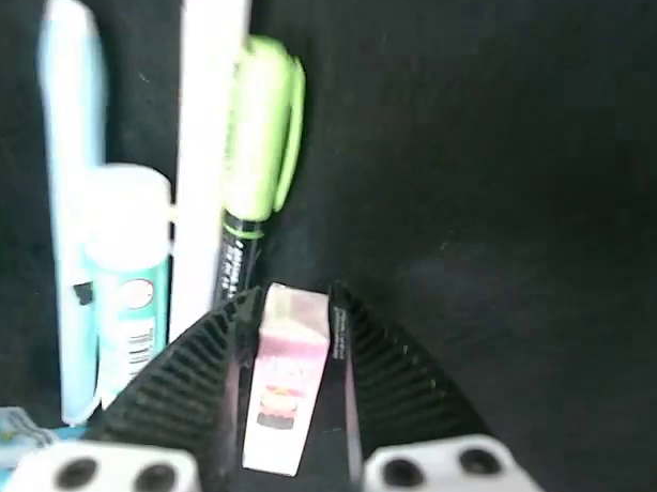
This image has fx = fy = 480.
(1) Estimate, in the real 3D scene, the distance from the small pink-and-white eraser at 283,382 to the point at 480,150. Use mm.
Solution: 80 millimetres
(2) How far away does the small pink-and-white eraser at 283,382 sit from the point where this was shot in mm?
Solution: 129 millimetres
(3) Of the point at 549,446 and the point at 571,143, which sits deeper in the scene?
Solution: The point at 549,446
